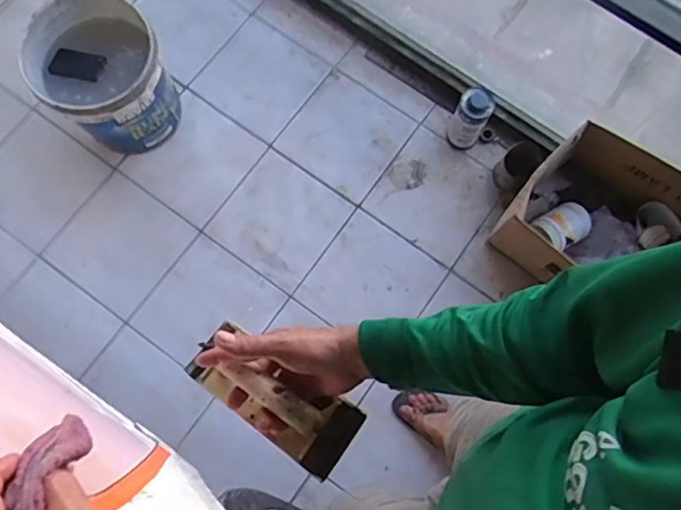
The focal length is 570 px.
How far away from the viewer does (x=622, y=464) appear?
286mm

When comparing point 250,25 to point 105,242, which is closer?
point 105,242

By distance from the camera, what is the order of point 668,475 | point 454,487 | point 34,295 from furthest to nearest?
point 34,295, point 454,487, point 668,475

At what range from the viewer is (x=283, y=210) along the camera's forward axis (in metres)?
1.55

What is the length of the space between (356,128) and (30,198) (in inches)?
36.55

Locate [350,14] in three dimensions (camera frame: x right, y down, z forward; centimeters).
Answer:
(3.0, -71.0, 166.1)

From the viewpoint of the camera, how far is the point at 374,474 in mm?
1435

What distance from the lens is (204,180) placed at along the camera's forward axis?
5.274ft

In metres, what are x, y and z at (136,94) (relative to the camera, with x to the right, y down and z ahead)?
(-0.479, -0.378, 1.345)

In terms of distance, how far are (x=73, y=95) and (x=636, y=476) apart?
1.43 meters

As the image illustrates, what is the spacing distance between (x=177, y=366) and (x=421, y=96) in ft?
3.31

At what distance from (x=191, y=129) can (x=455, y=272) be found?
0.86 metres

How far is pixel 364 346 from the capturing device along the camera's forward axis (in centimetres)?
54.3

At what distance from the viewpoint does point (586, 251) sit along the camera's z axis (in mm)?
1394

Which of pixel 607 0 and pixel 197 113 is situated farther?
pixel 197 113

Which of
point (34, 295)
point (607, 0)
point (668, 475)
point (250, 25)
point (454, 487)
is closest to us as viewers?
point (668, 475)

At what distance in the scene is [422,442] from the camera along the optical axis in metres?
1.41

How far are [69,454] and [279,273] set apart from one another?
1096 millimetres

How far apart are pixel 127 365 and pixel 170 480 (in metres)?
0.70

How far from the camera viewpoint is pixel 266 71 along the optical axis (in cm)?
167.9

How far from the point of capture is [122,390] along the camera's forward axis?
1.52 meters

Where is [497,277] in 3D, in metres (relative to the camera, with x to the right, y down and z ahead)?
(0.426, 0.061, 1.533)

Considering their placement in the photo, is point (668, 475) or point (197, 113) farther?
point (197, 113)
